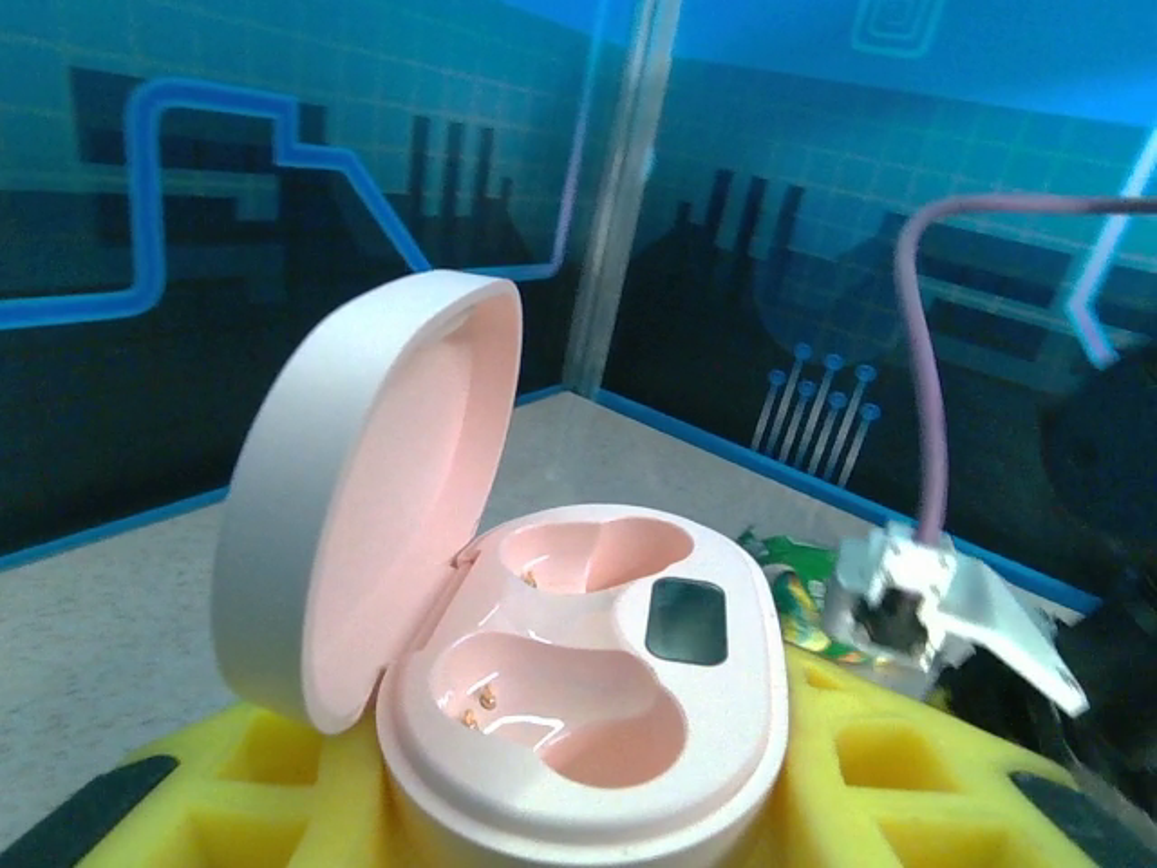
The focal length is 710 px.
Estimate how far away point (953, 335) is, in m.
0.713
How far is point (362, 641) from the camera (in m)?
0.070
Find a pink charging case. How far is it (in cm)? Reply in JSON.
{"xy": [572, 677], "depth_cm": 7.1}
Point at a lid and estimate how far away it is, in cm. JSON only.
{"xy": [400, 507], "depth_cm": 8.7}
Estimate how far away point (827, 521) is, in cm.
71.0
